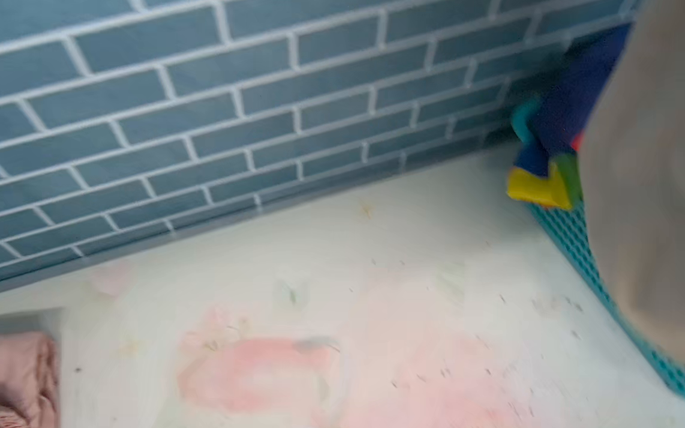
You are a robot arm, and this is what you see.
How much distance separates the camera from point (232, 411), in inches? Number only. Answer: 15.7
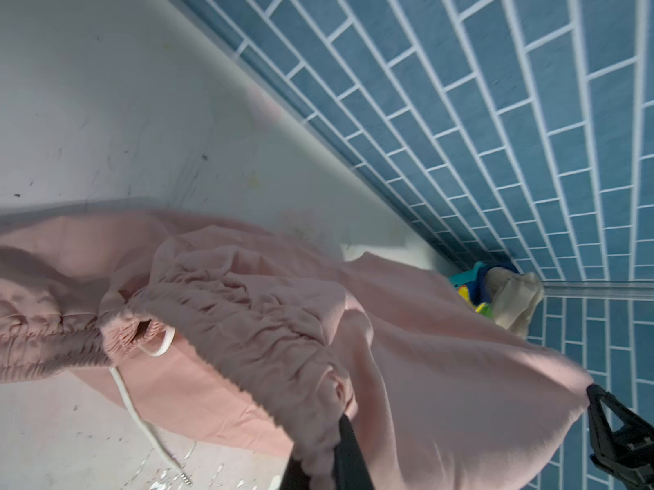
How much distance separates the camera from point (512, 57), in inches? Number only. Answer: 11.3
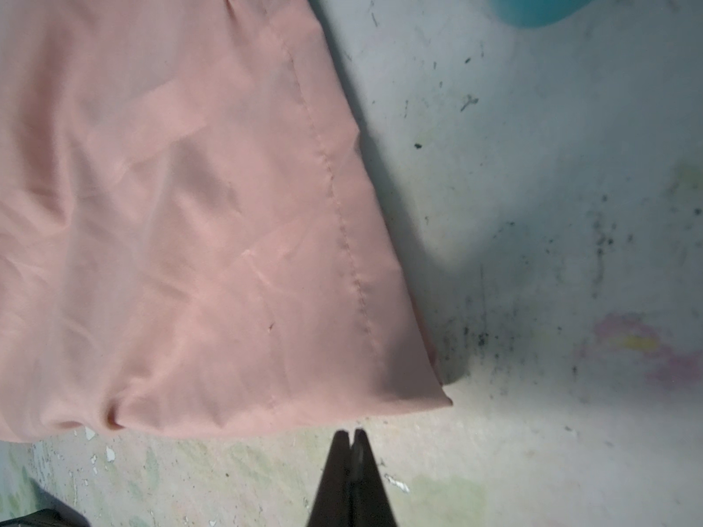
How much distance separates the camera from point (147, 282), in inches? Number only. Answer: 6.4
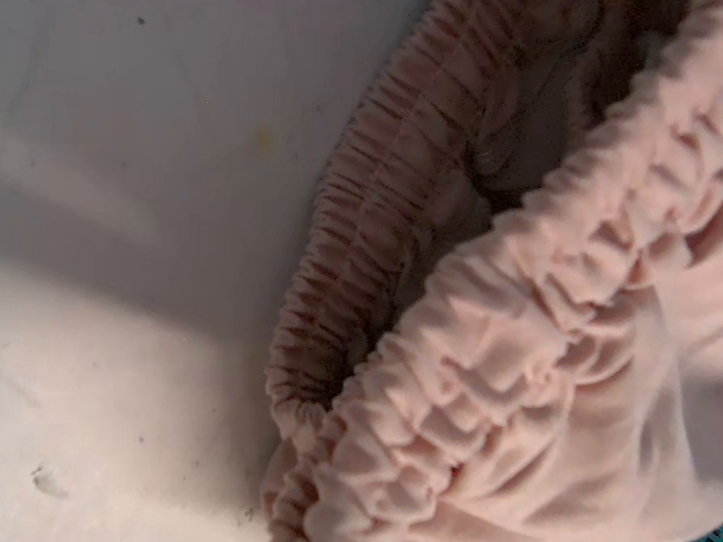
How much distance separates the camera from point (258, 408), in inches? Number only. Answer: 5.6
